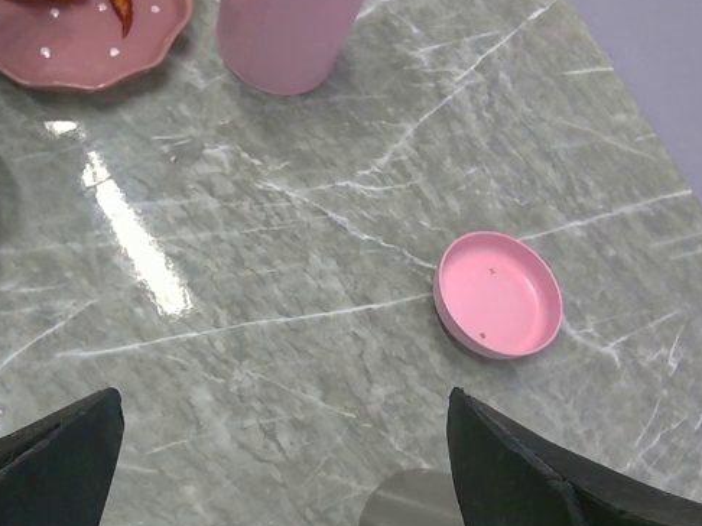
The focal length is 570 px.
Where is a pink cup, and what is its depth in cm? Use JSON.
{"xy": [282, 36], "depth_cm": 40.8}
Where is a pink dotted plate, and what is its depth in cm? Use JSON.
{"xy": [64, 46], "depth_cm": 42.6}
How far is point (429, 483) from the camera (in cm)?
39.2
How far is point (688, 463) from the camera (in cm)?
52.2
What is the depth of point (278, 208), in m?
0.459
